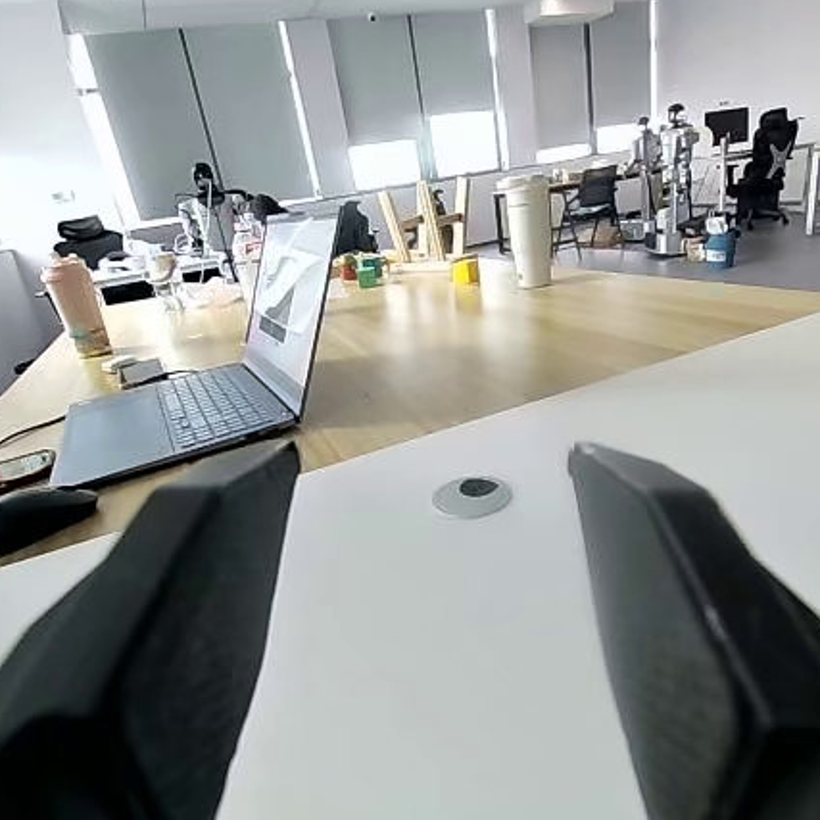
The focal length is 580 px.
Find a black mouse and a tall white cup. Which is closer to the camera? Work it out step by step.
Black mouse: at (24, 517), depth ≈ 44.9 cm
Tall white cup: at (527, 194), depth ≈ 107.5 cm
Compare the depths: 44.9 < 107.5
Closer: black mouse
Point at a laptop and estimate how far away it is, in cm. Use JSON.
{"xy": [181, 417], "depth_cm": 62.5}
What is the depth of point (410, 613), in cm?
30.8
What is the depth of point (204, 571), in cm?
6.8
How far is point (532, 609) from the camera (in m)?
0.296
